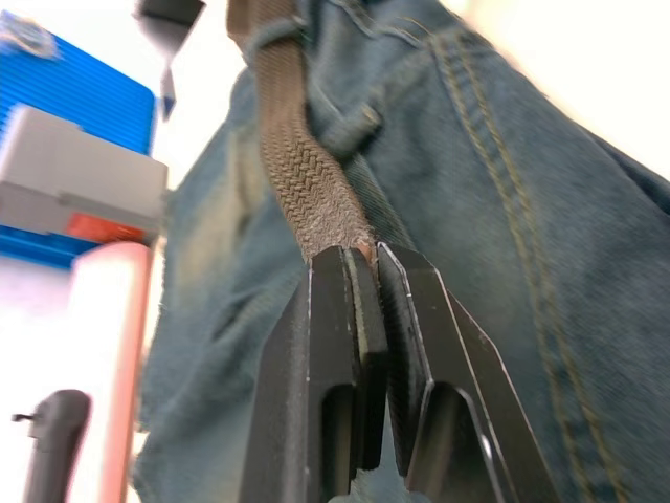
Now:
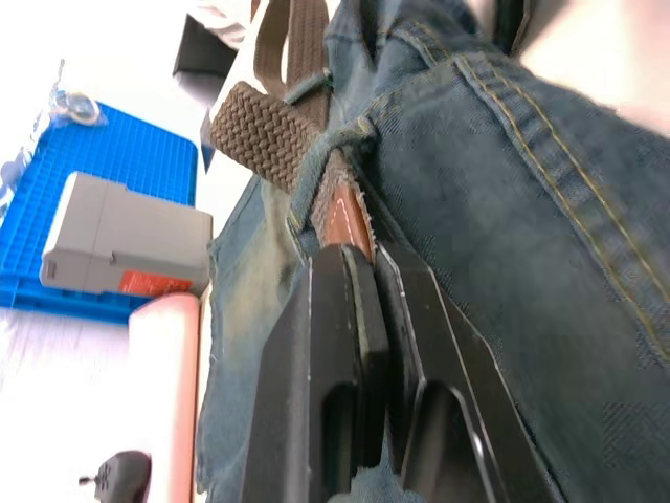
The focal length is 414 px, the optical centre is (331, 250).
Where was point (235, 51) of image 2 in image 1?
[201, 3]
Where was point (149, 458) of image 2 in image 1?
[88, 397]
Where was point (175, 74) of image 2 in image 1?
[137, 16]
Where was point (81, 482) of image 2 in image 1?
[16, 419]
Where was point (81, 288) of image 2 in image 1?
[26, 227]
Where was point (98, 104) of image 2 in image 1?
[52, 35]
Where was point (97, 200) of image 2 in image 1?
[48, 138]
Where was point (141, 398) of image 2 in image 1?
[84, 341]
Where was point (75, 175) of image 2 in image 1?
[25, 109]
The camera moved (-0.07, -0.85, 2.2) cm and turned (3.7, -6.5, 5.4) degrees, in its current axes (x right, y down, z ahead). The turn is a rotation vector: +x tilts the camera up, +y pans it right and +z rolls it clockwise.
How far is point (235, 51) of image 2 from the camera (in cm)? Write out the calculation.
Same point in image 1: (201, 3)
Lens distortion: small
Corrected for the turn = (201, 3) rotated by (-3.7, 6.5, -5.4) degrees = (235, 55)
Disparity in y = 55 − 51 = 4 px, too small to triangulate
Depth ≈ 89.7 cm
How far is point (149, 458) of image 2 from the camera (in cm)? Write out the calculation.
Same point in image 1: (88, 397)
Lens distortion: small
Corrected for the turn = (88, 397) rotated by (-3.7, 6.5, -5.4) degrees = (157, 438)
Disparity in y = 438 − 458 = -20 px
Pixels from centre = 438 − 250 = 188 px
Depth = (focal length × move down − pixels from centre × move ahead) ÷ disparity = (414 × (-0.85) − 188 × 2.2) ÷ (-20) = (-351.9 − 413.6) ÷ (-20) = -765.5 ÷ (-20) = 38.3 cm
